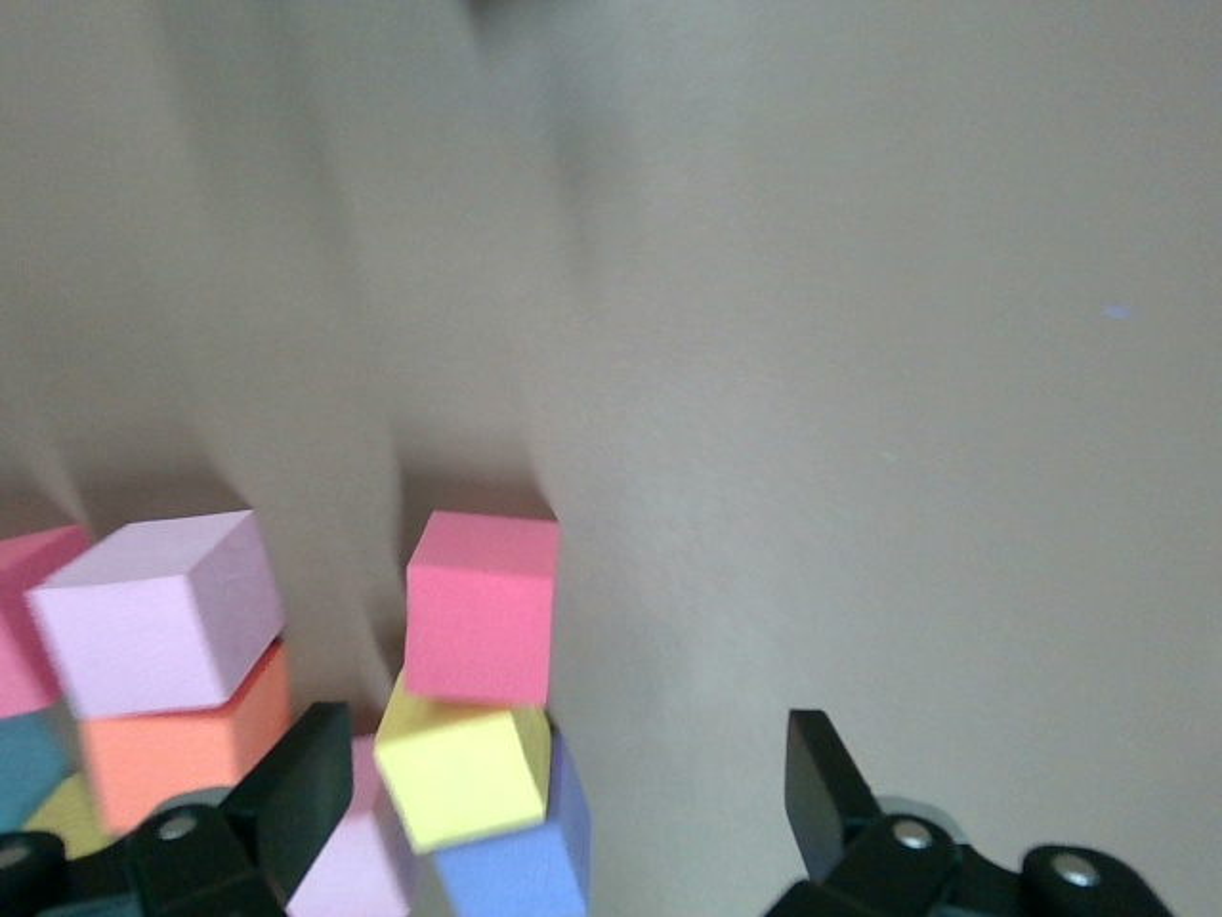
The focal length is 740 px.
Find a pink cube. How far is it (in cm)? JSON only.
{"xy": [482, 572], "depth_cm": 28.4}
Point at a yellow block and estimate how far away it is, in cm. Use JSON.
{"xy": [464, 768], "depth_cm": 30.3}
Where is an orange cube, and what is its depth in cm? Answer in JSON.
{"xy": [146, 759], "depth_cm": 30.5}
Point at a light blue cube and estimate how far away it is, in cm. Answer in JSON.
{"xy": [524, 874], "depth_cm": 32.1}
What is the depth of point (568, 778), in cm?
36.3
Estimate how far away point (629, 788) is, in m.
0.394
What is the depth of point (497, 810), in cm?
30.8
